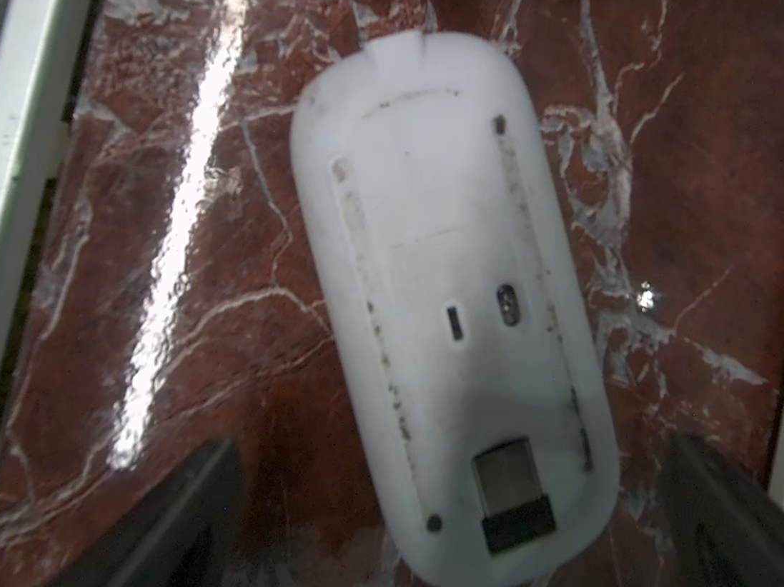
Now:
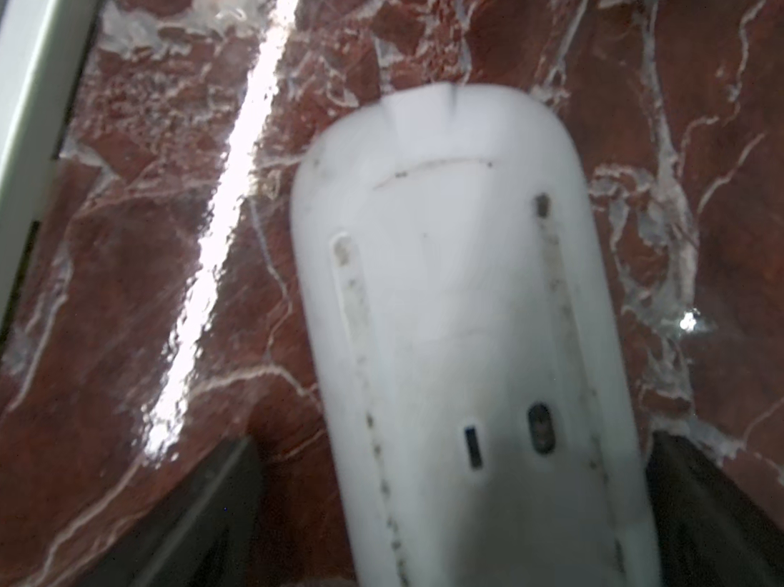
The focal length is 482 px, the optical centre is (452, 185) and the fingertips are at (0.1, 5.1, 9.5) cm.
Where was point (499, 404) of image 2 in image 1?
[474, 287]
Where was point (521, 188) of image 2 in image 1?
[482, 111]
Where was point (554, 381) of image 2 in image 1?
[516, 265]
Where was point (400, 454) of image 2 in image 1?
[396, 332]
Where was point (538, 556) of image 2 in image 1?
[511, 405]
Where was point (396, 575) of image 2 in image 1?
[398, 429]
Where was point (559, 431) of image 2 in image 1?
[523, 305]
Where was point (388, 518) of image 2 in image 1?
[389, 384]
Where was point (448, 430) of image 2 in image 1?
[433, 310]
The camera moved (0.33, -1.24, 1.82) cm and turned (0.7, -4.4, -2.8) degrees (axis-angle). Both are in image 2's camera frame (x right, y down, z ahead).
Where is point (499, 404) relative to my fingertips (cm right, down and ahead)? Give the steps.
Match in image 1: (474, 287)
Lens distortion: small
Corrected for the turn = (474, 287) rotated by (-0.7, 4.4, 2.8) degrees = (506, 296)
Parallax in y = 296 - 404 = -108 px
Pixels from centre = 296 - 185 = 111 px
Depth = (focal length * move down - pixels from centre * move ahead) / parallax = (482 * (-1.24) - 111 * 1.82) / (-108) = (-597.68 - 202.02) / (-108) = -799.7 / (-108) = 7.4 cm
Right of the camera ≈ 0.7 cm
Down from the camera ≈ 3.1 cm
Offset = (right, down, depth) - fingertips = (0.7, 3.1, 7.4) - (0.1, 5.1, 9.5) = (0.6, -2.0, -2.1) cm
If I closed now, would that point be between the fingertips? no
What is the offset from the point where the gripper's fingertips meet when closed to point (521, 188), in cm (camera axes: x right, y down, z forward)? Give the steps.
Match in image 1: (482, 111)
Lens distortion: small, but non-square pixels can throw off triangulation
Estimated depth ≈ 7.8 cm
Right of the camera = (x - centre x) * depth / focal length = (521 - 452) * 7.8 / 482 = 1.1 cm
Down from the camera = (y - centre y) * depth / focal length = (188 - 185) * 7.8 / 482 = 0.0 cm
Offset = (right, down, depth) - fingertips = (1.1, 0.0, 7.8) - (0.1, 5.1, 9.5) = (1.0, -5.1, -1.7) cm
If I closed now, would that point be between the fingertips? no
